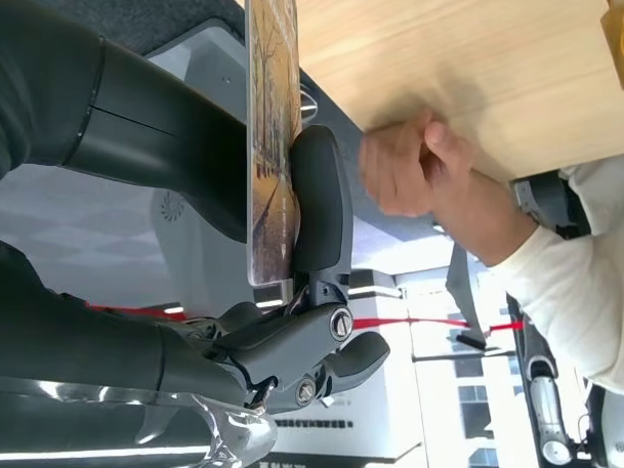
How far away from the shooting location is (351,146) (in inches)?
84.41

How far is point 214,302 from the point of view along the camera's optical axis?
1140 mm

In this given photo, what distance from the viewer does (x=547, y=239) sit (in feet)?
2.021

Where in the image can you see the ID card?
(273, 142)

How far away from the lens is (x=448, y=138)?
0.358 metres

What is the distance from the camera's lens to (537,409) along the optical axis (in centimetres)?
166.9

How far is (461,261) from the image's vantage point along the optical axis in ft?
11.516

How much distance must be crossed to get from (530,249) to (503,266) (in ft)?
0.135

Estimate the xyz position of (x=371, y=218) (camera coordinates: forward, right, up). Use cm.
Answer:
(341.1, 44.9, 11.7)

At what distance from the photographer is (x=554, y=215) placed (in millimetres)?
963

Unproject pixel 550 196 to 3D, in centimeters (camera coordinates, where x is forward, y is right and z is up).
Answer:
(92.8, 49.0, 7.8)

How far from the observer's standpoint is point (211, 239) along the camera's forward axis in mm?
1186
